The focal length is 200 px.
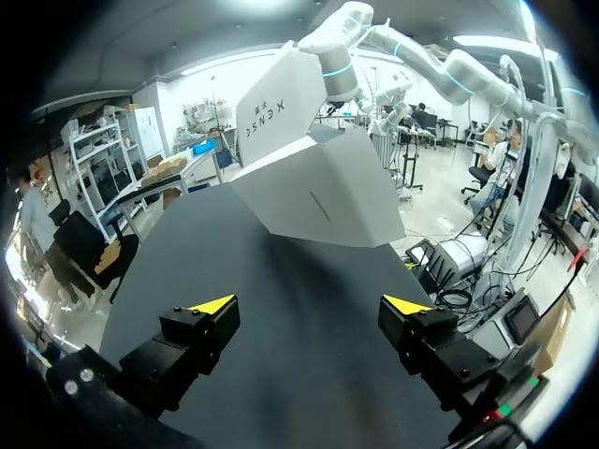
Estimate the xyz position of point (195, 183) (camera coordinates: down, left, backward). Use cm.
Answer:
(-85.0, 202.6, -303.4)

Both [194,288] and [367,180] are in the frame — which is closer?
[367,180]

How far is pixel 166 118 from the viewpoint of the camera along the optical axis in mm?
2974

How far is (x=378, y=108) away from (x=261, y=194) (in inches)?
80.92

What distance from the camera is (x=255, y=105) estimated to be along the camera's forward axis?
10.39 inches

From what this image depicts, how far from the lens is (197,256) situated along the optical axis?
42.3cm

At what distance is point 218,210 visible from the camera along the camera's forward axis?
1.951 ft

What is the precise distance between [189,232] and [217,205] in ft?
0.502

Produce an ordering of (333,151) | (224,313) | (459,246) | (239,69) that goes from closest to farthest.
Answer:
(224,313) → (333,151) → (459,246) → (239,69)

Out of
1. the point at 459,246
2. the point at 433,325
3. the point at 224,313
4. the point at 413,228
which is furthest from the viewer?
the point at 413,228

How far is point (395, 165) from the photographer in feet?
6.215

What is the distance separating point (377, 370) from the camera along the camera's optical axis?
203mm

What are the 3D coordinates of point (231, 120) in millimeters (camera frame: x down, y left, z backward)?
(-2584, 1783, -3798)

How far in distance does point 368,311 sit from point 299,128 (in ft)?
0.909

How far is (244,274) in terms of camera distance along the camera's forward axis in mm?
370

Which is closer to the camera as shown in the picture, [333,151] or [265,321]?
[333,151]

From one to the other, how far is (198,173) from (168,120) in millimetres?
1752

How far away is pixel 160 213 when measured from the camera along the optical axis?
92.79 inches

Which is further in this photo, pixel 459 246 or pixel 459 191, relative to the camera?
pixel 459 191

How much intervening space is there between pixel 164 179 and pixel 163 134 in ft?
10.739

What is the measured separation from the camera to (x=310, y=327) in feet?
0.891

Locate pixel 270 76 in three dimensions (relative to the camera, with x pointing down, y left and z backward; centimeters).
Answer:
(-22.5, 5.4, -21.6)

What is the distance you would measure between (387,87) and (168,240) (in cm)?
157.2
